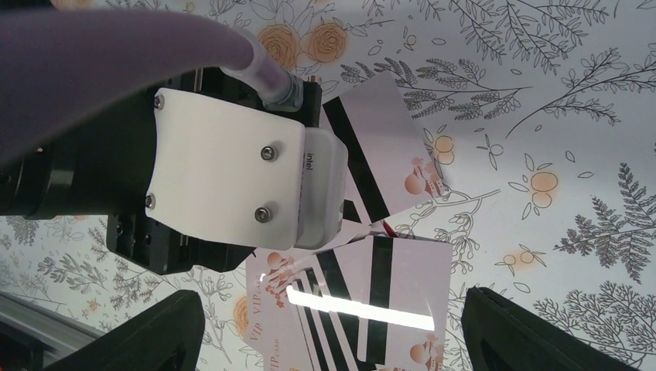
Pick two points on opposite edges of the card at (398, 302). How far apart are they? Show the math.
Physical size ≈ 5.3 cm
Opposite edges: (361, 300), (446, 306)
Apparent size = √((446 - 361)² + (306 - 300)²) = 85 px
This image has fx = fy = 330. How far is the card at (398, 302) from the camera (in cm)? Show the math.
Distance = focal length × physical size / apparent size = 330 × 5.3 / 85 = 20.6 cm
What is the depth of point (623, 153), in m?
0.169
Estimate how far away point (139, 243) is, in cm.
15.2
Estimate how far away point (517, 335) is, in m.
0.068
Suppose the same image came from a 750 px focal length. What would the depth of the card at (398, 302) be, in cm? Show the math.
Distance = focal length × physical size / apparent size = 750 × 5.3 / 85 = 46.8 cm
